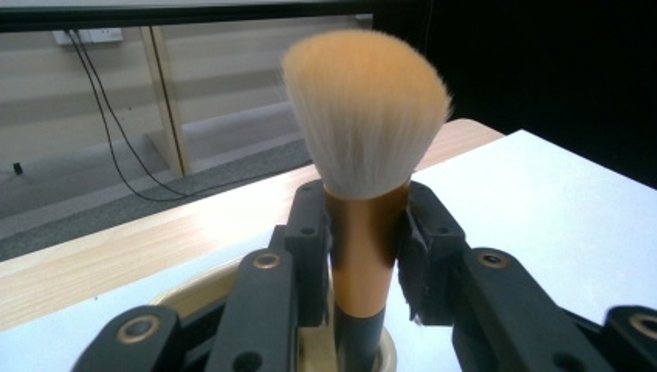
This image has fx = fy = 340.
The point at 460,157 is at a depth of 0.46 metres.
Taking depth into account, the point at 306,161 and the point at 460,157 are 1.27 metres apart.
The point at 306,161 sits 1.69 metres from the camera.
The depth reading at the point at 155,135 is 1.38 metres.
